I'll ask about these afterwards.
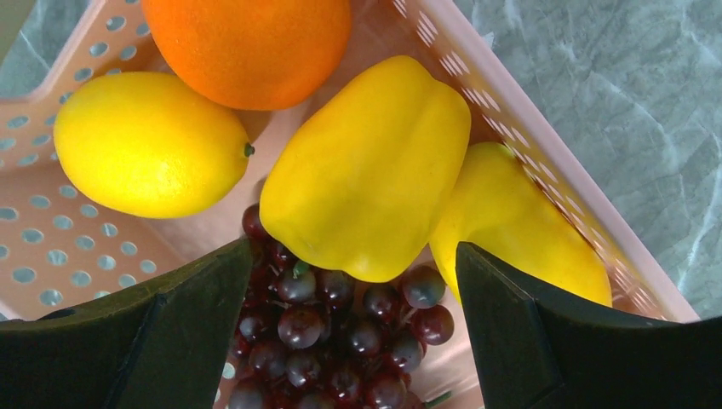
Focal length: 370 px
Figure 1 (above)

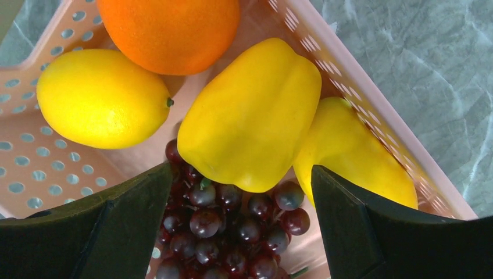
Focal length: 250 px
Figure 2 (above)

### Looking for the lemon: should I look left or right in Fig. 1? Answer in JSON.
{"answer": "left"}

